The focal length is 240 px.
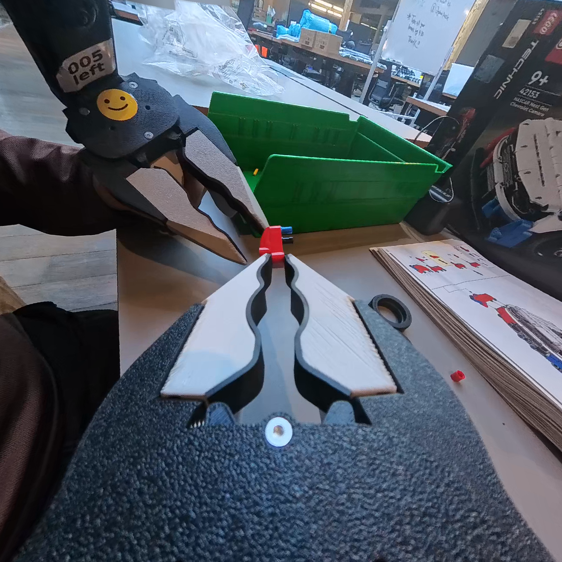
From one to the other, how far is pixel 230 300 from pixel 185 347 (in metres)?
0.026

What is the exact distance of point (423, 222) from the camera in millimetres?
382

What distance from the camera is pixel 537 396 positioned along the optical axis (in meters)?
0.189

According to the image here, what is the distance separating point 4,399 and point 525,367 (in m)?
0.406

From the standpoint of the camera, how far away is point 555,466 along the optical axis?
0.587 ft

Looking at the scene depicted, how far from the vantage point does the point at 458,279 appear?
292 mm

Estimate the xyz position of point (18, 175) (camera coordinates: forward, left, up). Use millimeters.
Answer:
(219, 244, 98)

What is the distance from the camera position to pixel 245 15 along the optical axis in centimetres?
217.5

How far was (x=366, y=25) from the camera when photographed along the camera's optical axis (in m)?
4.160

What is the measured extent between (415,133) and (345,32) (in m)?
4.083

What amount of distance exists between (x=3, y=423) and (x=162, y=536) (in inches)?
8.49

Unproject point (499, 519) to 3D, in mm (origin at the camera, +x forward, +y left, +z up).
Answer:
(43, -40, -44)

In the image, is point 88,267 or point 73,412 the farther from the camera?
point 88,267

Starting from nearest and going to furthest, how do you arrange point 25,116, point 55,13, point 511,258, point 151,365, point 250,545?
point 250,545, point 151,365, point 55,13, point 511,258, point 25,116

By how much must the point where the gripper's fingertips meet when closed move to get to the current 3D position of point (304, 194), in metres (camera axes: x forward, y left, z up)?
(0.110, -0.027, 0.083)

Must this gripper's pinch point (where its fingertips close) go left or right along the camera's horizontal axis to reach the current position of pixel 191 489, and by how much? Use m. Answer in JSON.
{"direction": "left", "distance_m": 0.016}

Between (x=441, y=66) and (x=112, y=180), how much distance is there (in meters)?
3.784

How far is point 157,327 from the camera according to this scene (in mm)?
188

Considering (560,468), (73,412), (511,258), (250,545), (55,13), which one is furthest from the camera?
(511,258)

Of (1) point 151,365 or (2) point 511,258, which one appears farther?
(2) point 511,258

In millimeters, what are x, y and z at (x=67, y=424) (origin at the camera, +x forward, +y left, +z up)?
(217, 196, -132)

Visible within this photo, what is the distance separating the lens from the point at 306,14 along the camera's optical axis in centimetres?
264.2

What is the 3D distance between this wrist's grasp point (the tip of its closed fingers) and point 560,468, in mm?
266

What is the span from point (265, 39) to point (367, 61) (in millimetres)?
1825

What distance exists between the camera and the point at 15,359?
0.617 ft

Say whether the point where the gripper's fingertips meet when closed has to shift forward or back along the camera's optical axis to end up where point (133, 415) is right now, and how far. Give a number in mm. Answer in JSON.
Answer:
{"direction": "back", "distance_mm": 95}

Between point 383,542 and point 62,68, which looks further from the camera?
point 62,68
